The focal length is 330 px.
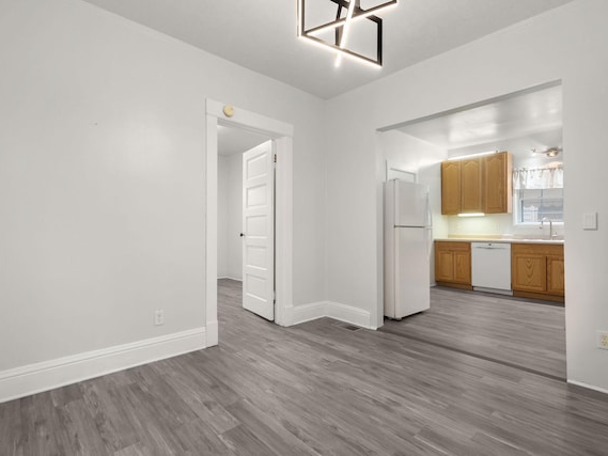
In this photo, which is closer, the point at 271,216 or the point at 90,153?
the point at 90,153

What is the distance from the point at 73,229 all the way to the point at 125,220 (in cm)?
35

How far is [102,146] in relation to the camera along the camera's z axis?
97.8 inches

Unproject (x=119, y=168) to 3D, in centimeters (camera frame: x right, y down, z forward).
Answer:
(-146, -47, 257)

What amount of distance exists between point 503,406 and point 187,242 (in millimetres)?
2647

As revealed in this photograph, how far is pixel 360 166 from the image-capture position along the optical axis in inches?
149

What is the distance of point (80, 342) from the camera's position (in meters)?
2.38

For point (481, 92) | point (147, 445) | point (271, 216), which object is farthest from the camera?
point (271, 216)

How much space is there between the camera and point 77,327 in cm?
237

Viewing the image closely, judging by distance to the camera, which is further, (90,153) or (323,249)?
(323,249)

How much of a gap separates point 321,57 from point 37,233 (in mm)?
2766

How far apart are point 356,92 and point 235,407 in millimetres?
3428

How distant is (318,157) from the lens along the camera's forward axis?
414cm

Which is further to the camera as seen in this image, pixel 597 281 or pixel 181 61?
pixel 181 61

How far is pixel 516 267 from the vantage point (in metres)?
5.32

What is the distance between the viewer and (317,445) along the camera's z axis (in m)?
1.65

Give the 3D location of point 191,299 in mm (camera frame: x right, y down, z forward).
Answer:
(-1023, 652, 2969)

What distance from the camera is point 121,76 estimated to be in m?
2.58

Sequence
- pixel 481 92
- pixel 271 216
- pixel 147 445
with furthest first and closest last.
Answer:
pixel 271 216, pixel 481 92, pixel 147 445

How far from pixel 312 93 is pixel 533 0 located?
7.43 feet

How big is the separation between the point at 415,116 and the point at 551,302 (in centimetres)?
385

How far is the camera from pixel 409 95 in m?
3.35

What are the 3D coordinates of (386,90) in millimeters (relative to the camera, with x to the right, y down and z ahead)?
(894, -1499, 3556)
